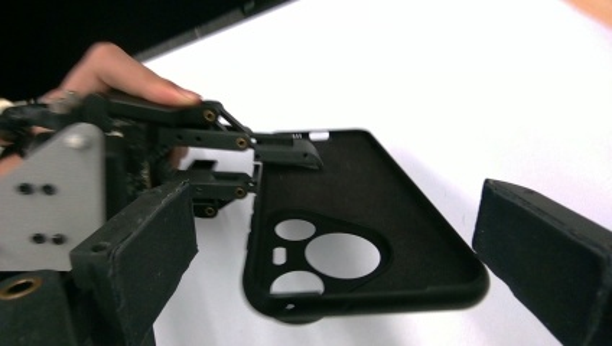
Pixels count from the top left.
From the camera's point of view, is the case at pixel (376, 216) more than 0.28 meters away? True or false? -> False.
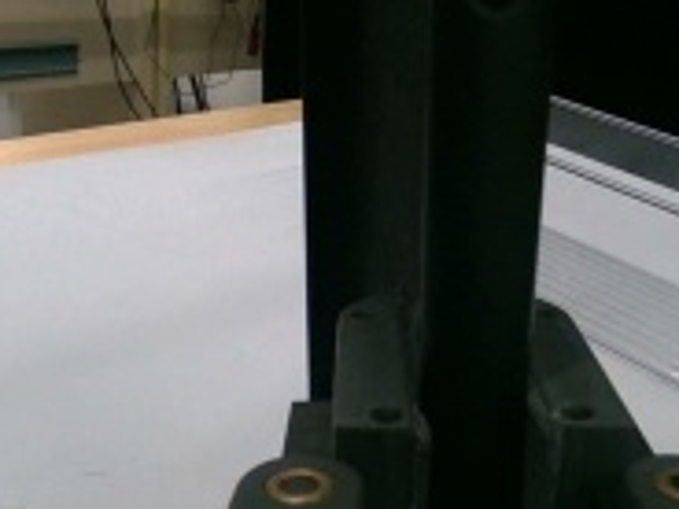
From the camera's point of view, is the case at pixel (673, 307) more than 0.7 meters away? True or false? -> False.
